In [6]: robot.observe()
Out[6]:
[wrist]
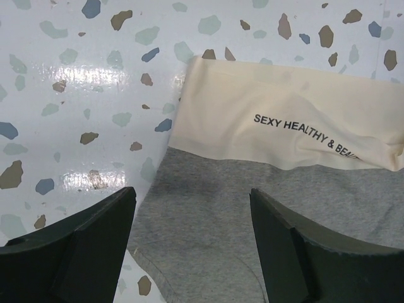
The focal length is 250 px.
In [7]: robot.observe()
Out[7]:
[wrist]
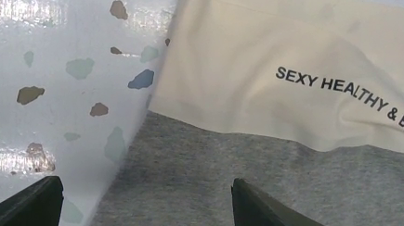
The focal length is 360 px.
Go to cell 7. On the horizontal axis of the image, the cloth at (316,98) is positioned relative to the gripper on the right.
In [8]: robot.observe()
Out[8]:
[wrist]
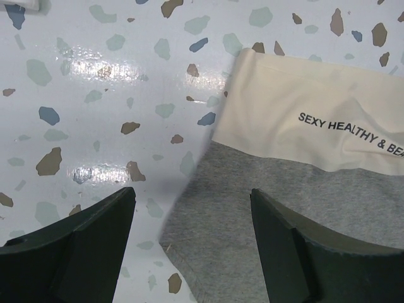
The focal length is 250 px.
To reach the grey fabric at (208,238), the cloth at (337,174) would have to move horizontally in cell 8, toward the left.
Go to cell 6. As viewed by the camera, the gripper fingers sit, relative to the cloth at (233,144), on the left.
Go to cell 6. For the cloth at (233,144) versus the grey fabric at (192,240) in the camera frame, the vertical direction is up.
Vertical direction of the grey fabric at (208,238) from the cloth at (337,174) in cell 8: down
